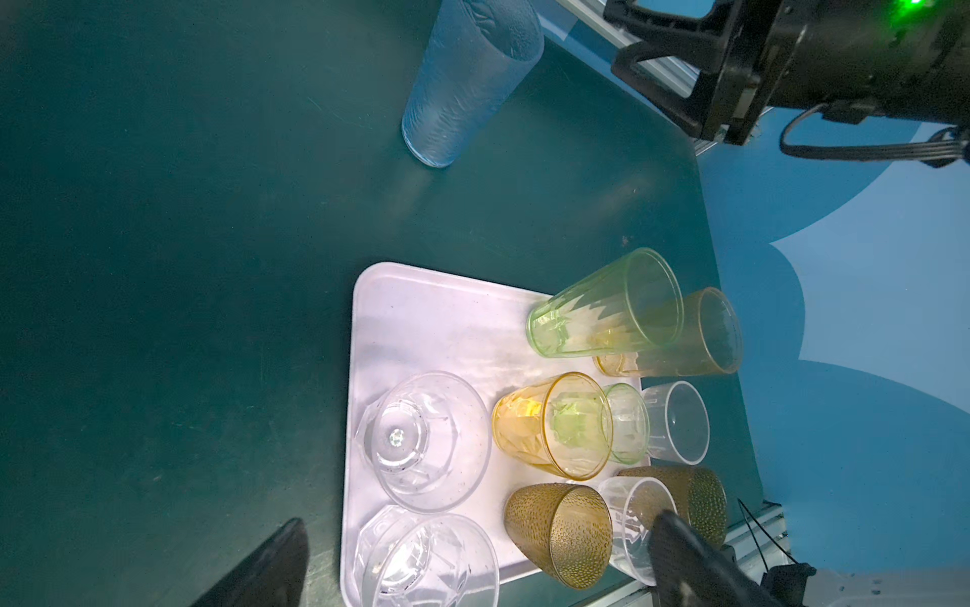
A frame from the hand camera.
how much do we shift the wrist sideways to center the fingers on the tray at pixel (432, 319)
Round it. Left: 0.04 m
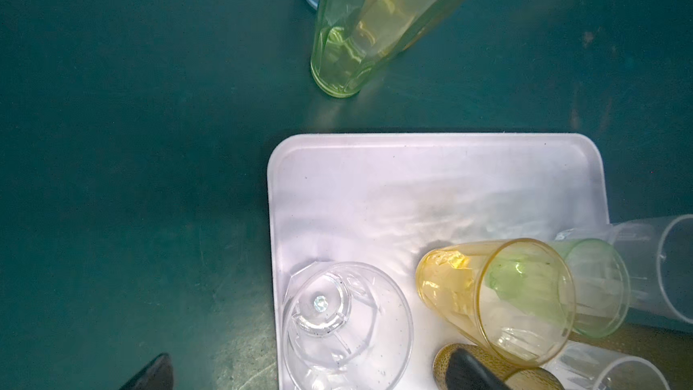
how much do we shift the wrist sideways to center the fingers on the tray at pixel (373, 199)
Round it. Right: 0.07 m
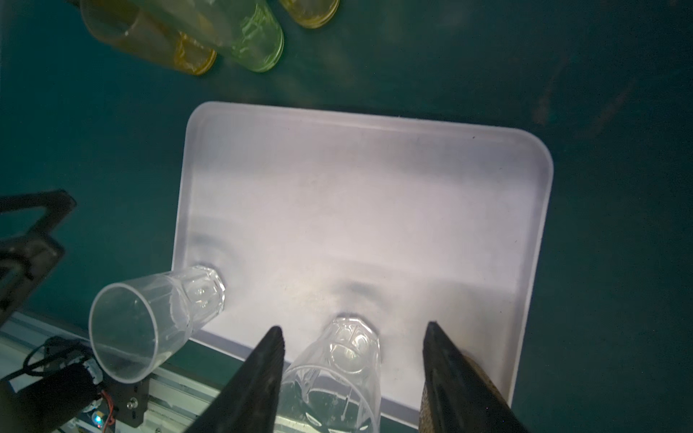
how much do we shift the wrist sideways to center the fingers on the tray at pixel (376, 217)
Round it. Right: 0.03 m
